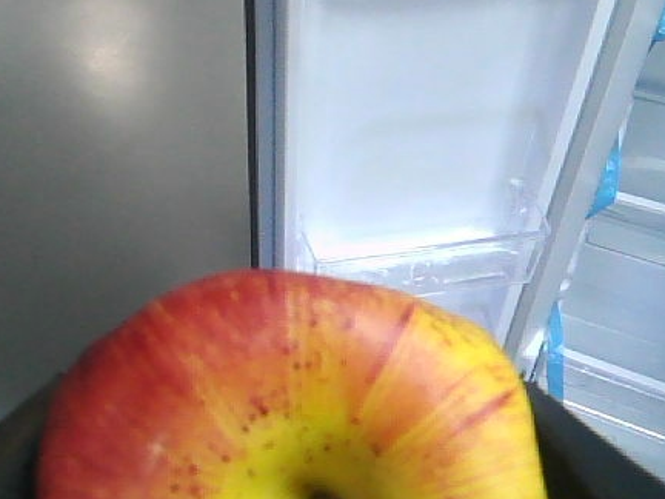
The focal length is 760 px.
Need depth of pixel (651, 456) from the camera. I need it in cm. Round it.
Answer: 131 centimetres
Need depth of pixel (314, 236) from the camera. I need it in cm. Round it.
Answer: 84 centimetres
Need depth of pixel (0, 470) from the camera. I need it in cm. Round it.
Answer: 8 centimetres
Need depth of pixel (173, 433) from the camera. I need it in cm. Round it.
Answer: 9 centimetres
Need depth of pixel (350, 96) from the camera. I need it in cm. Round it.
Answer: 75 centimetres
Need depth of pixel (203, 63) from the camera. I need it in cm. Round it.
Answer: 258 centimetres
